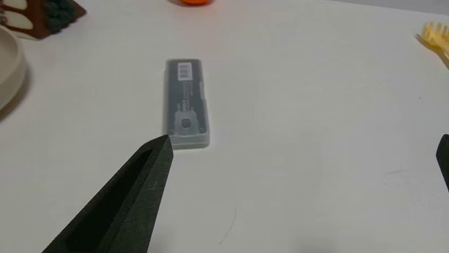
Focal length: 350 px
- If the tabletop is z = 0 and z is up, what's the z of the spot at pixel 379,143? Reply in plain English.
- Relative to the tabletop, the height of the spot at pixel 379,143 is 0.0 cm.
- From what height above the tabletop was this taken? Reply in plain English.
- The lens's height over the tabletop is 18.8 cm.
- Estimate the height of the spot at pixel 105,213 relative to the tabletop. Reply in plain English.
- Relative to the tabletop, the height of the spot at pixel 105,213 is 11.2 cm.
